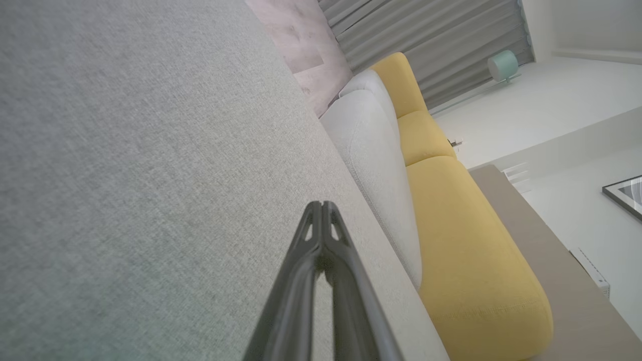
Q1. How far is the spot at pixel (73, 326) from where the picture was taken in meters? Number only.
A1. 0.09

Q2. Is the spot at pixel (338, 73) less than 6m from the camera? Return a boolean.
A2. True

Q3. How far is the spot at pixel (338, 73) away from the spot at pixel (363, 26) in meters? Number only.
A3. 1.08

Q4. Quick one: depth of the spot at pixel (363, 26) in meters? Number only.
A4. 3.06

